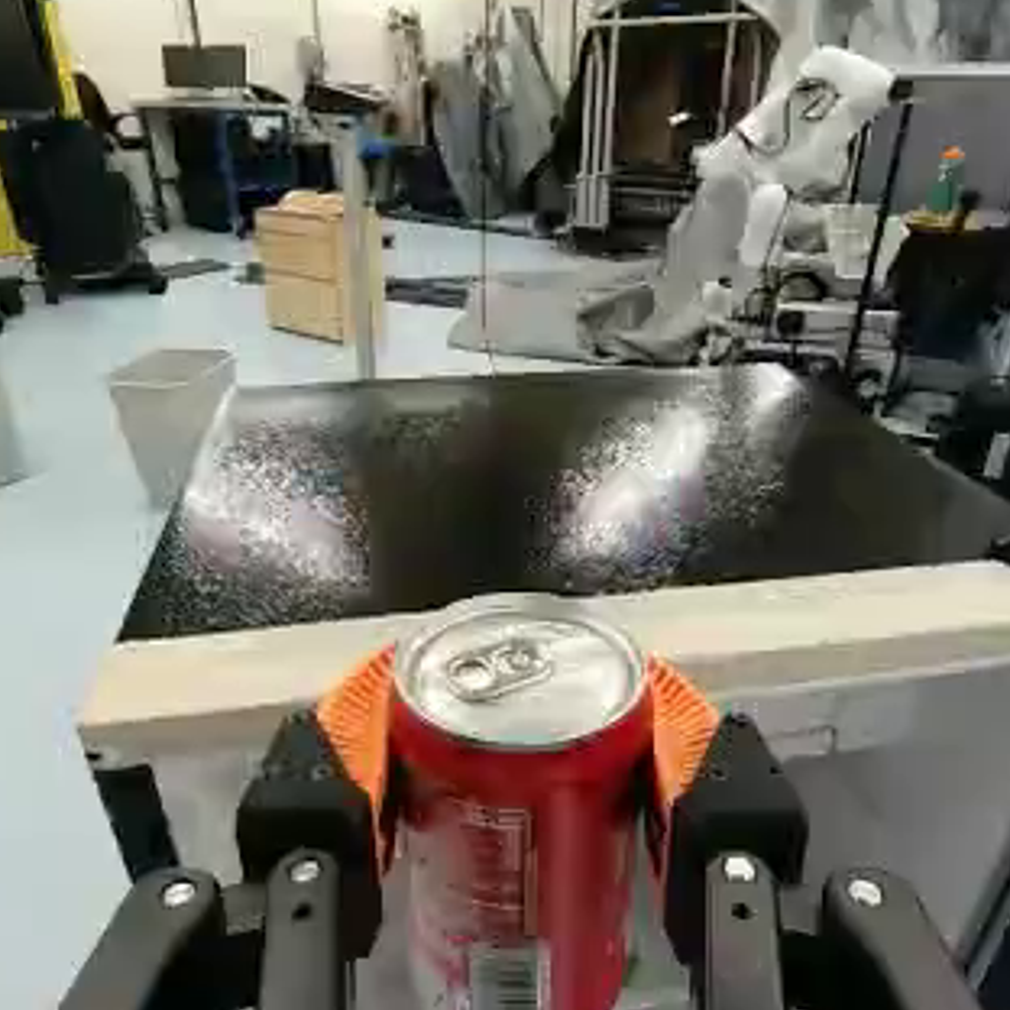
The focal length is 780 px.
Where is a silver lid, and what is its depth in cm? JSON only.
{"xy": [516, 668], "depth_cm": 16.5}
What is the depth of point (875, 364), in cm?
226.3
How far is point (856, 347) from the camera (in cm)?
224.7
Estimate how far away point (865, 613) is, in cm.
34.3
